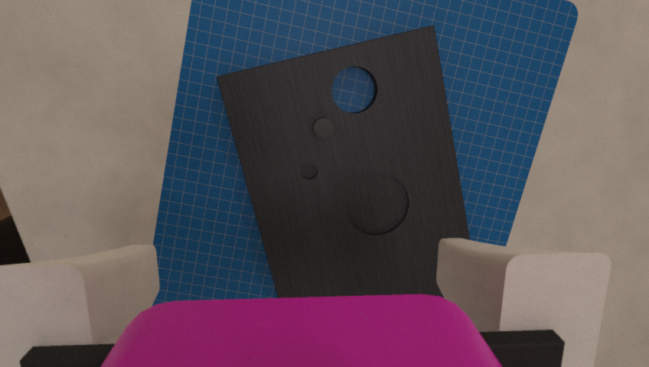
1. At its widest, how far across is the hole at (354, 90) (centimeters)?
3
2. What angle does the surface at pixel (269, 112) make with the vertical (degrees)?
90
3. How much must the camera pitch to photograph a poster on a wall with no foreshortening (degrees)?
77
